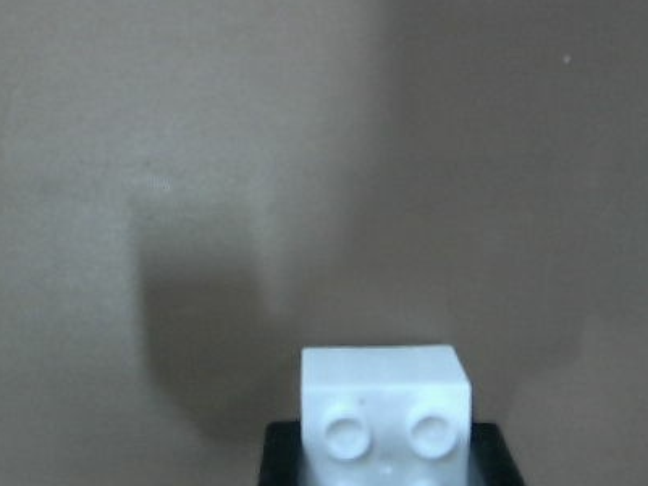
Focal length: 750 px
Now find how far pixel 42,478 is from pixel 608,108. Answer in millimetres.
~154 mm
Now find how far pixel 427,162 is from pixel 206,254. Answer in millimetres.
~53 mm
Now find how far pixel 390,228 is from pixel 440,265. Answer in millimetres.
~14 mm
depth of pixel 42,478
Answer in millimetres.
~180 mm
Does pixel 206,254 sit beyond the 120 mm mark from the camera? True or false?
true
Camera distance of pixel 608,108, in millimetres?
~158 mm
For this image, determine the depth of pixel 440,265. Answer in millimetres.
~168 mm
